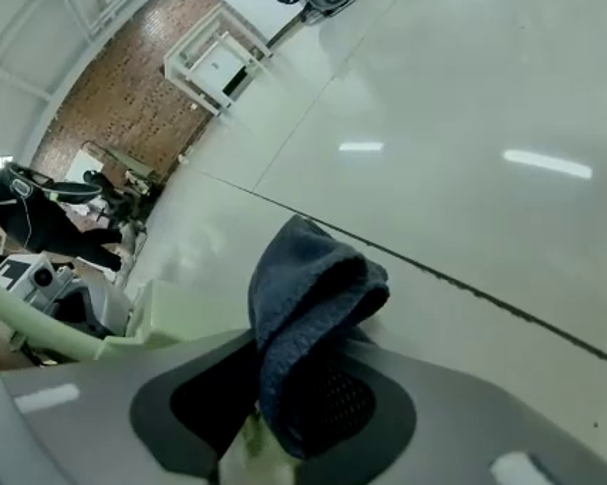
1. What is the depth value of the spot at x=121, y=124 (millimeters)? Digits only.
2514
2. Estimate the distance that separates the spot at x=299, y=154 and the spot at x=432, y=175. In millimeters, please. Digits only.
204
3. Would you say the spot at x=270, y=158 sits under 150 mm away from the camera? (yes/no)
no
